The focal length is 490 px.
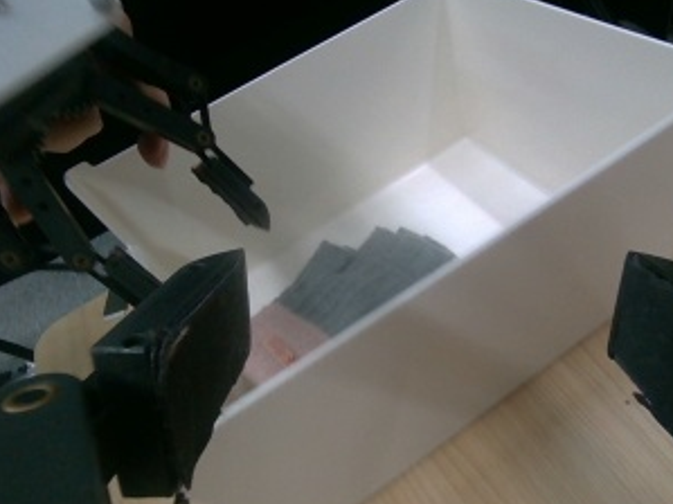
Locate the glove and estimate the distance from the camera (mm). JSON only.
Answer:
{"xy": [356, 277], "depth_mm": 340}

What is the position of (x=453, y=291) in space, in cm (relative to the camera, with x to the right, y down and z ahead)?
(4.6, 1.5, 18.6)

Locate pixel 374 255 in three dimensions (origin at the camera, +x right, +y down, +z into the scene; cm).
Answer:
(2.8, 0.2, 34.9)

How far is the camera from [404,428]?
0.778 feet

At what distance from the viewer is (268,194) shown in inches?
14.81

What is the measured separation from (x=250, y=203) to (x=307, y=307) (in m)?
0.120

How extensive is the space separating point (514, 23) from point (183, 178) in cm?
23.7

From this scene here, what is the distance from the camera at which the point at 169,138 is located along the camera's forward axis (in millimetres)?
216

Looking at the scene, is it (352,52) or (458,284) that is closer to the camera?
(458,284)

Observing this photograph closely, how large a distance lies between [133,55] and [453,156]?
11.24 inches

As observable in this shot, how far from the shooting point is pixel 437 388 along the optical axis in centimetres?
22.9

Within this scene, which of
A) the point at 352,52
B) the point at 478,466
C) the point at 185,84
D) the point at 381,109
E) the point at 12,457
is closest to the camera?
the point at 12,457

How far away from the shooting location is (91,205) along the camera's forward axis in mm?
305

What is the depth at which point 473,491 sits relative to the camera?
0.836 ft

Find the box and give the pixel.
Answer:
(581, 167)

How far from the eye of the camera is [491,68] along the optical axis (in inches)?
13.48

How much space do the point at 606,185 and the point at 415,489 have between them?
18.8cm

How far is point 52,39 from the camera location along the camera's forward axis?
17.8cm

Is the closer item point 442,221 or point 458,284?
point 458,284
